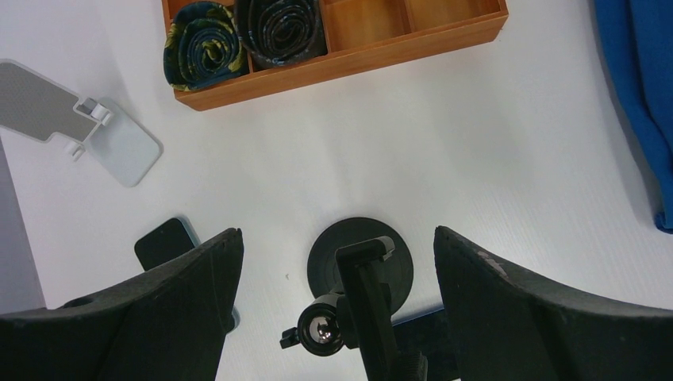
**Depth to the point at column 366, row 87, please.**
38.4 cm.

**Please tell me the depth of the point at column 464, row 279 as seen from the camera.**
11.0 cm.

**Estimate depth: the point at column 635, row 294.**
33.1 cm.

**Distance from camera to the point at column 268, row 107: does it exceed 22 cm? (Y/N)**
Y.

